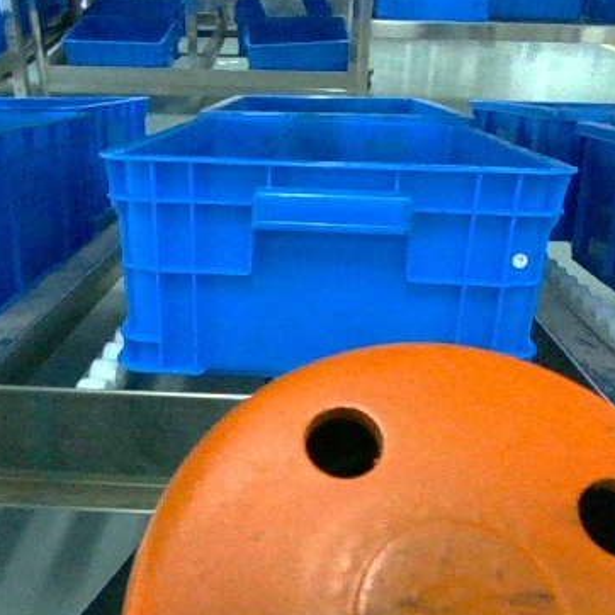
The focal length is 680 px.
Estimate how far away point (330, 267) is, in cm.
47.1
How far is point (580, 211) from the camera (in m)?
0.83
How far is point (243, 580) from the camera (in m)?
0.07
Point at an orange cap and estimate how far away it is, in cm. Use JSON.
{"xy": [425, 541], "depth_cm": 7.2}
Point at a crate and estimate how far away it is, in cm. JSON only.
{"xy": [289, 240], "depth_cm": 46.3}
